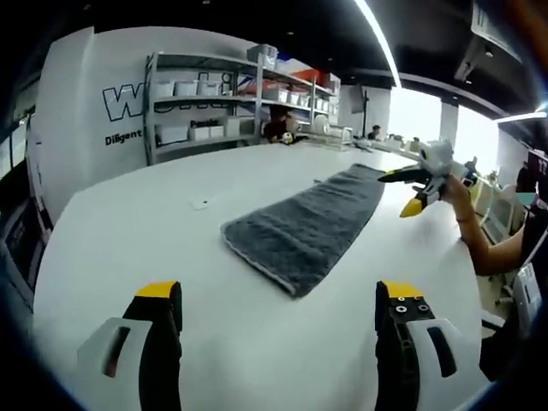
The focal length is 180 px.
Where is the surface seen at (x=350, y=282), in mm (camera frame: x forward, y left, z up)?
(208, -96, -102)

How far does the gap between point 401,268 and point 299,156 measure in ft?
2.614

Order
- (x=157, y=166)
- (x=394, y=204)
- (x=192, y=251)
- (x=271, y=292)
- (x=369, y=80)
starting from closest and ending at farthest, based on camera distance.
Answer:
(x=271, y=292) → (x=192, y=251) → (x=394, y=204) → (x=157, y=166) → (x=369, y=80)

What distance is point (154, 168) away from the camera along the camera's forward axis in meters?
0.692

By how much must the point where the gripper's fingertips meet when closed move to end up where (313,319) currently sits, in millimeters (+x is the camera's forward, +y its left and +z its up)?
(37, -41, -72)

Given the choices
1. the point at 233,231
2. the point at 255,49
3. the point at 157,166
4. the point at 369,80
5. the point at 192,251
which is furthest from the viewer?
the point at 369,80

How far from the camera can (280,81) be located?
10.371 ft

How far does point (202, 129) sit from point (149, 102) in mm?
894

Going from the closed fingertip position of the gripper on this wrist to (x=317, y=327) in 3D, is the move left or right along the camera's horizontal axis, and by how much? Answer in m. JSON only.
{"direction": "right", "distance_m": 0.044}

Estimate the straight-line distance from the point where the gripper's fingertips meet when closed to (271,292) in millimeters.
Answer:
88

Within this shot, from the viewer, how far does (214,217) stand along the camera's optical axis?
34.3 centimetres

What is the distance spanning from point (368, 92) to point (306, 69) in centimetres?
262.9

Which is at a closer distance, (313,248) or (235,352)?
(235,352)

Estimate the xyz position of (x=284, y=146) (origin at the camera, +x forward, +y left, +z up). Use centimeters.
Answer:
(122.3, -5.1, 40.2)

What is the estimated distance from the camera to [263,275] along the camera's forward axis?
0.219 metres

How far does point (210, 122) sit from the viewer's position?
251.9 centimetres

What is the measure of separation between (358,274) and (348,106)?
6.397 meters

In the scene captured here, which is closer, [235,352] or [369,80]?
[235,352]

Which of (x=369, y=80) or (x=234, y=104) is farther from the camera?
(x=369, y=80)

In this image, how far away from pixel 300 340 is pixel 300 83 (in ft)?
13.352

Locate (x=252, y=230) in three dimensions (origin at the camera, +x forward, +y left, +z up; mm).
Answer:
(291, 41, -42)

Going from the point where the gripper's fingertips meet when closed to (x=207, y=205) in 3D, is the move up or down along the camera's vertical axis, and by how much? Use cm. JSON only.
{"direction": "up", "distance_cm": 4.9}

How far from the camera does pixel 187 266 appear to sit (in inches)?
8.61

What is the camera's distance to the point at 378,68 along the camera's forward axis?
3.458 meters

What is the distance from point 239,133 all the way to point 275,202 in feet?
8.355

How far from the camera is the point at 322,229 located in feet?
1.017

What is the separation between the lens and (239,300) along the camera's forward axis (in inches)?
7.11
